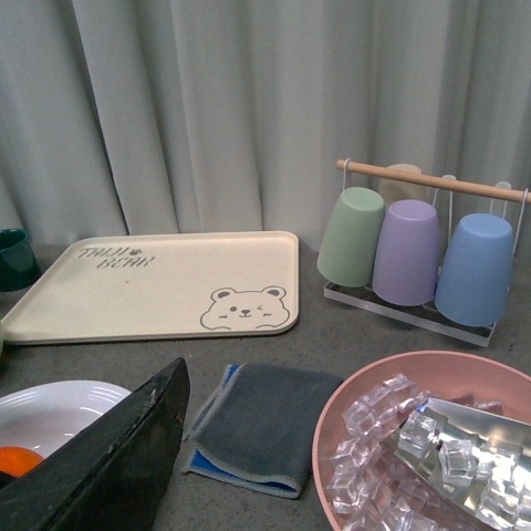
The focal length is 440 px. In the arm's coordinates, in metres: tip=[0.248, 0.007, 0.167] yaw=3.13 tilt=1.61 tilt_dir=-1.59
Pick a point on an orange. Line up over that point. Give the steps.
Orange: at (16, 461)
Spot straight below the gripper: below the picture
Gap right in the picture ≈ -0.255 m
Gap up in the picture ≈ 0.153 m
Picture right, in the arm's axes = (cos(yaw), sin(yaw)) = (cos(3.13), sin(3.13)) = (-1.000, 0.012)
Picture up, in the arm's axes = (-sin(yaw), cos(yaw)) = (-0.012, -1.000)
Move = gap right × picture right + gap up × picture up = -0.255 × (-1.000, 0.012) + 0.153 × (-0.012, -1.000) = (0.253, -0.156) m
New position = tip + move = (0.248, 0.007) + (0.253, -0.156) = (0.501, -0.149) m
Length of the move = √(0.253² + (-0.156)²) = 0.297 m
Lined up to begin with (within 0.02 m)? 0.297 ≥ 0.02, so no
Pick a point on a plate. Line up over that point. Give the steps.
Plate: at (40, 417)
Spot straight below the gripper: below the picture
Gap right in the picture ≈ -0.287 m
Gap up in the picture ≈ 0.225 m
Picture right, in the arm's axes = (cos(yaw), sin(yaw)) = (cos(3.13), sin(3.13)) = (-1.000, 0.012)
Picture up, in the arm's axes = (-sin(yaw), cos(yaw)) = (-0.012, -1.000)
Move = gap right × picture right + gap up × picture up = -0.287 × (-1.000, 0.012) + 0.225 × (-0.012, -1.000) = (0.284, -0.228) m
New position = tip + move = (0.248, 0.007) + (0.284, -0.228) = (0.532, -0.221) m
Length of the move = √(0.284² + (-0.228)²) = 0.364 m
Lined up to begin with (within 0.02 m)? 0.364 ≥ 0.02, so no
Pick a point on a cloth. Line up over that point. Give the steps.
Cloth: at (251, 434)
Spot straight below the gripper: below the picture
Gap right in the picture ≈ -0.084 m
Gap up in the picture ≈ 0.215 m
Picture right, in the arm's axes = (cos(yaw), sin(yaw)) = (cos(3.13), sin(3.13)) = (-1.000, 0.012)
Picture up, in the arm's axes = (-sin(yaw), cos(yaw)) = (-0.012, -1.000)
Move = gap right × picture right + gap up × picture up = -0.084 × (-1.000, 0.012) + 0.215 × (-0.012, -1.000) = (0.081, -0.216) m
New position = tip + move = (0.248, 0.007) + (0.081, -0.216) = (0.329, -0.209) m
Length of the move = √(0.081² + (-0.216)²) = 0.231 m
Lined up to begin with (within 0.02 m)? 0.231 ≥ 0.02, so no
